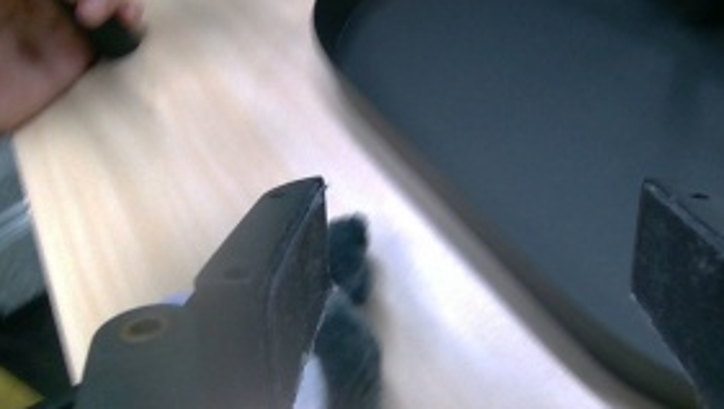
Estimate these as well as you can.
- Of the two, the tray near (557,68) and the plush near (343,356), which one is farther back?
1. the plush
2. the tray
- 2. the tray
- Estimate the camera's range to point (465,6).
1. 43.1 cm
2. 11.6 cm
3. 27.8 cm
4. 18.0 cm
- 3. 27.8 cm
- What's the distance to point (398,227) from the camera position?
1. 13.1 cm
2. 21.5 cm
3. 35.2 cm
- 2. 21.5 cm
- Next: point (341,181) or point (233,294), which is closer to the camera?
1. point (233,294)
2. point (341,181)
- 1. point (233,294)
